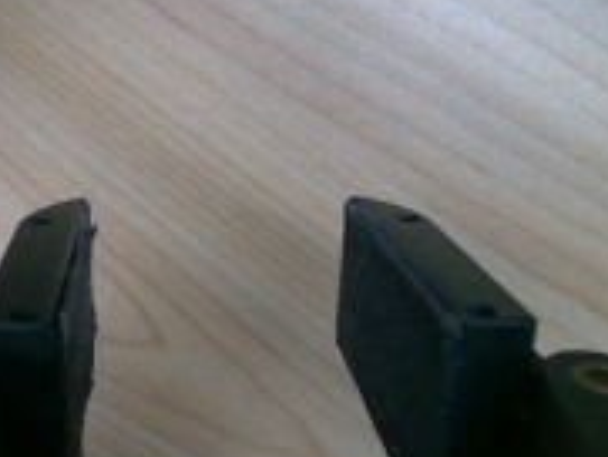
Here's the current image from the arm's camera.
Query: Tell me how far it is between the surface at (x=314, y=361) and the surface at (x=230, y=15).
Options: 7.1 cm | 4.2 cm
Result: 7.1 cm
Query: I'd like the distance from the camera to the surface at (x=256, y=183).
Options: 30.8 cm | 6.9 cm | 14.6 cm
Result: 14.6 cm
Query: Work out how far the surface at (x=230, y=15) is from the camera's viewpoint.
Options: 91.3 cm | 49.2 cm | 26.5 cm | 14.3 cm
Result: 14.3 cm
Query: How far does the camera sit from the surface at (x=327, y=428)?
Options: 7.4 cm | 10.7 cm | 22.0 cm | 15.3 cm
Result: 15.3 cm
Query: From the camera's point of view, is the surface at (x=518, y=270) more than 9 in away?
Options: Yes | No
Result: No
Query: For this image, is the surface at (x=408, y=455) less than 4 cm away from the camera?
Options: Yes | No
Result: No
